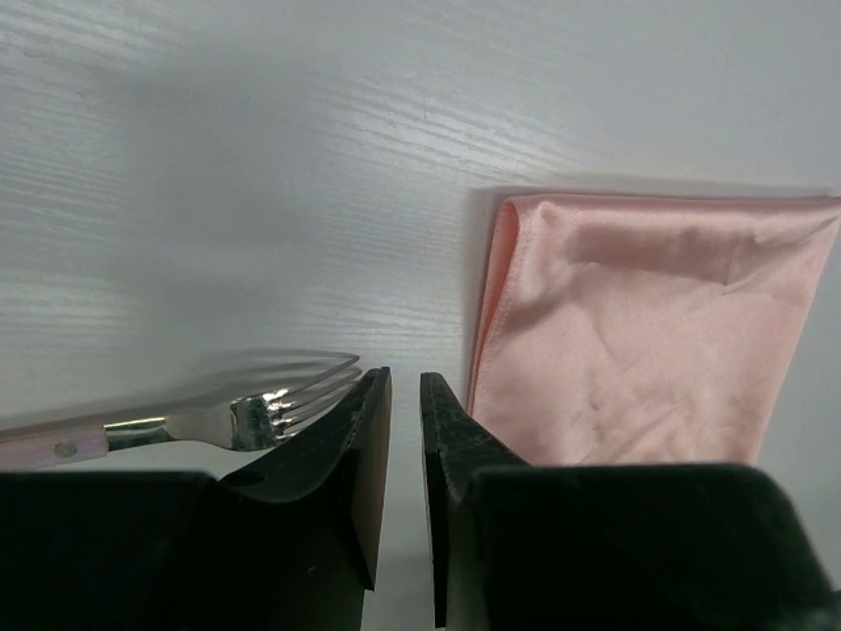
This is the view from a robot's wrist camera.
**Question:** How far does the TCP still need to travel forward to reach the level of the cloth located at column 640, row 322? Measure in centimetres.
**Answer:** 10 centimeters

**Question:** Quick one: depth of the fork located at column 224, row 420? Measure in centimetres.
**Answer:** 20 centimeters

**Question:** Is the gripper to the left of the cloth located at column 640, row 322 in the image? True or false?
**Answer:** True

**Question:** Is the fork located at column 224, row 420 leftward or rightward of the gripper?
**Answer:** Left

